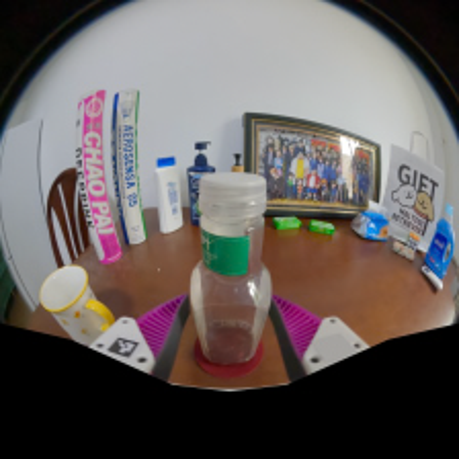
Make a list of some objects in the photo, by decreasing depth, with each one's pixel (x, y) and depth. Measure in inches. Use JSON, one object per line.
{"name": "framed group photo", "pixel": [312, 169], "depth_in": 21.5}
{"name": "green small packet", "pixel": [281, 222], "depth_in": 19.9}
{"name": "green small packet", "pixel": [314, 226], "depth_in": 19.3}
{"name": "blue plastic bottle", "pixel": [193, 175], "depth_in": 17.6}
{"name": "blue tissue pack", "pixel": [369, 224], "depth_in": 17.2}
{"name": "white bottle blue cap", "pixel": [169, 160], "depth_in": 16.3}
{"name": "pink cylindrical tube", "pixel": [93, 191], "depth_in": 10.4}
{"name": "red round coaster", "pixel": [224, 371], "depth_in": 6.2}

